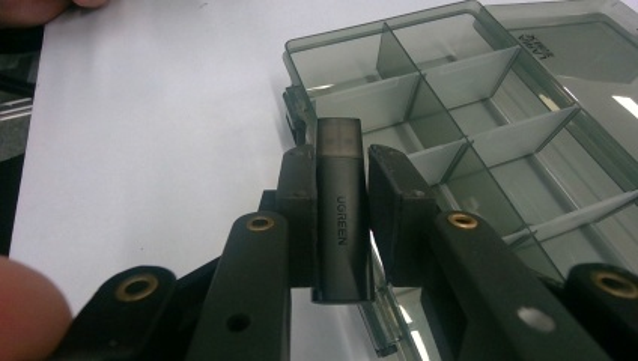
Q: Distance of the organizer box at pixel (467,113) from the lens? No need to be exact.
A: 213 millimetres
Q: distance the organizer box at pixel (467,113) and the spot at (391,154)
No need to be exact.
A: 142 millimetres
Q: distance the spot at (267,143) and the spot at (298,327)
No need to be exact.
A: 109 millimetres
Q: What distance is the spot at (267,143) from the camera at? No need to be exact.
A: 207 millimetres
